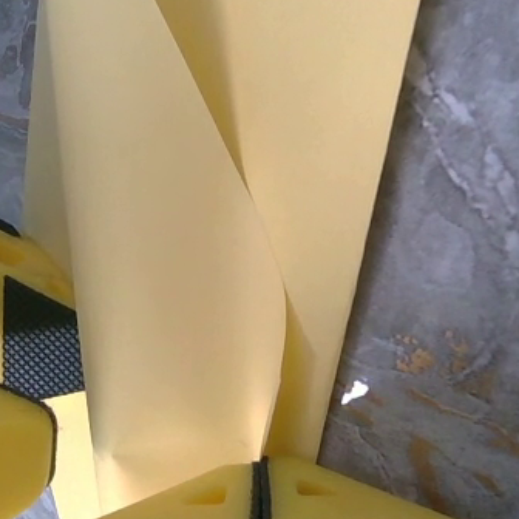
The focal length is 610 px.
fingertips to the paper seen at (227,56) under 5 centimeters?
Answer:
no
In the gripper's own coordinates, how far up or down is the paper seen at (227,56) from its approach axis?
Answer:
6.1 centimeters up
